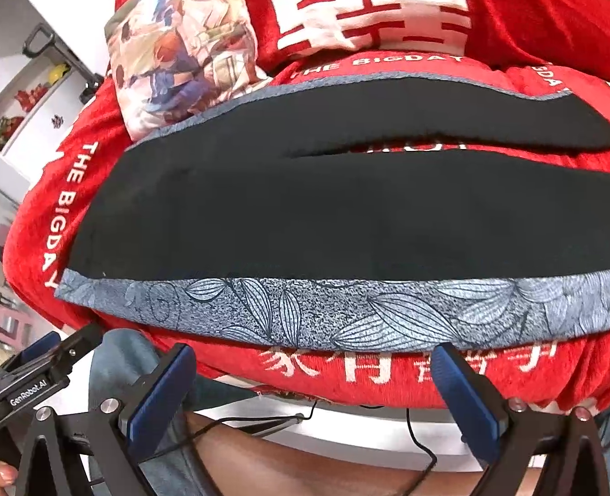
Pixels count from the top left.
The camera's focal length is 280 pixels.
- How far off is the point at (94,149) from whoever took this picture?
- roughly 466 millimetres
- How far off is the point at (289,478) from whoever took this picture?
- roughly 178 millimetres
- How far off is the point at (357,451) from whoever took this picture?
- roughly 506 millimetres
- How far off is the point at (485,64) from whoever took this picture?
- roughly 351 millimetres
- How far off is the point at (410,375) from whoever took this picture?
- roughly 193 millimetres
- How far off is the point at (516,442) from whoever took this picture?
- roughly 44 millimetres
